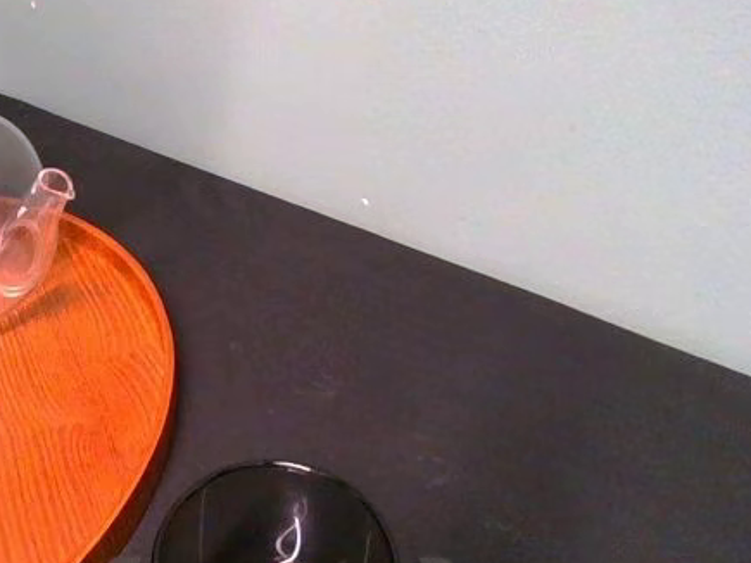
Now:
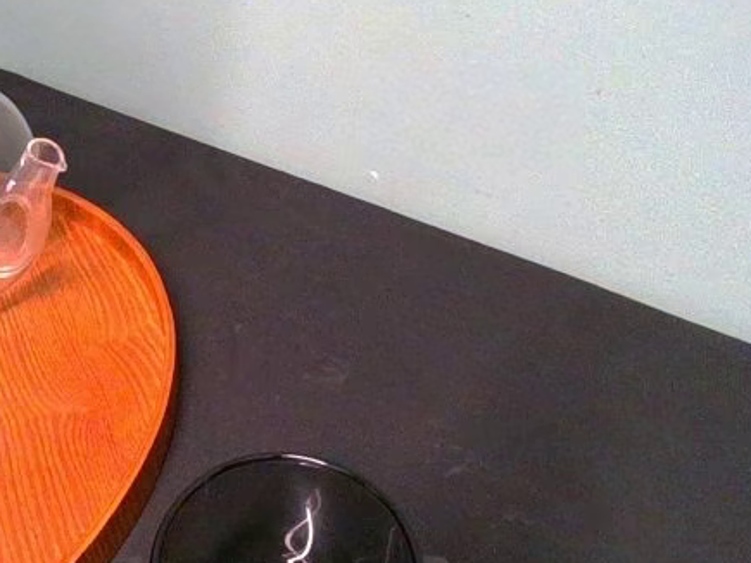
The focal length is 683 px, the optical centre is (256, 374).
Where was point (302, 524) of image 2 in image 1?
[292, 528]
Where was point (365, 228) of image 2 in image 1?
[355, 252]
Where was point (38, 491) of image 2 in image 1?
[44, 498]
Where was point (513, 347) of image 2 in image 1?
[494, 366]
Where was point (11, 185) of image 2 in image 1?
[22, 211]
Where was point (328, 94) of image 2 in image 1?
[321, 124]
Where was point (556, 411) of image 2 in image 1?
[533, 426]
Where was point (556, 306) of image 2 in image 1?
[536, 327]
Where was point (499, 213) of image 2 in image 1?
[483, 238]
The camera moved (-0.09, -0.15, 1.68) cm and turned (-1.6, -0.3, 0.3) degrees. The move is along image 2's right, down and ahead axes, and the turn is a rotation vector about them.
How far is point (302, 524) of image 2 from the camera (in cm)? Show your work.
In image 1: (292, 528)
Lens distortion: small
Corrected for the turn = (292, 528) rotated by (1.6, 0.3, -0.3) degrees = (296, 508)
Shift in y = 508 − 524 = -16 px
Pixels from centre = 508 − 374 = 134 px
Depth = (focal length × move down − pixels from centre × move ahead) / shift = (683 × (-0.15) − 134 × 1.68) / (-16) = (-102.45 − 225.12) / (-16) = -327.57 / (-16) = 20.5 cm
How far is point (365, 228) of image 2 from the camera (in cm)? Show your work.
In image 1: (355, 252)
Lens distortion: small
Corrected for the turn = (355, 252) rotated by (1.6, 0.3, -0.3) degrees = (359, 232)
Shift in x = 359 − 365 = -6 px, too small to triangulate
Depth by eye ≈ 37.8 cm
